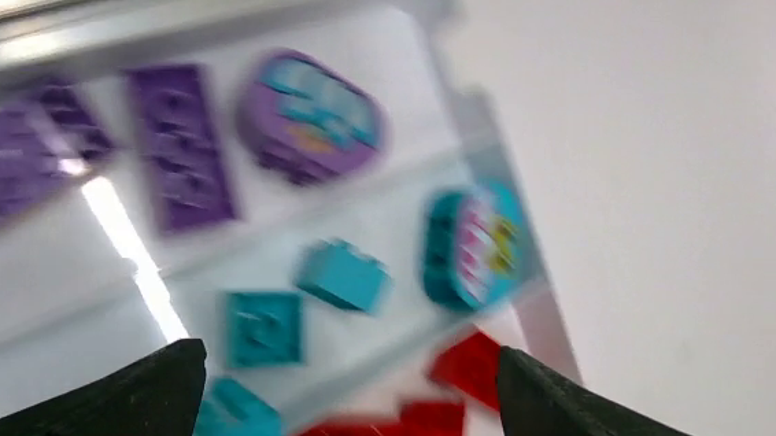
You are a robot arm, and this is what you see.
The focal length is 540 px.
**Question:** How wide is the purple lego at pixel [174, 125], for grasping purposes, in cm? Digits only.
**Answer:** 2.8

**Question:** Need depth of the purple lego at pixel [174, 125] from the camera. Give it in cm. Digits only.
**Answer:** 20.4

